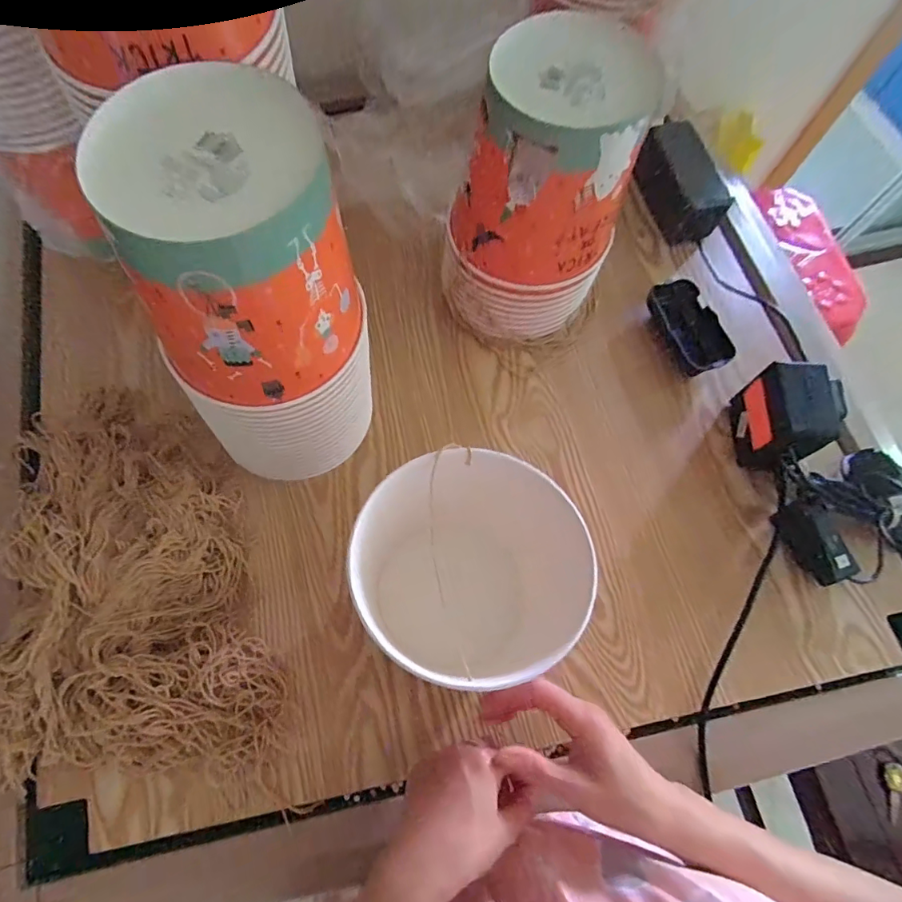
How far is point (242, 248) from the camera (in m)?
0.32
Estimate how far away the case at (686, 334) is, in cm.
52.2
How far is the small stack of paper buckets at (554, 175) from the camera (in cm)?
45.1
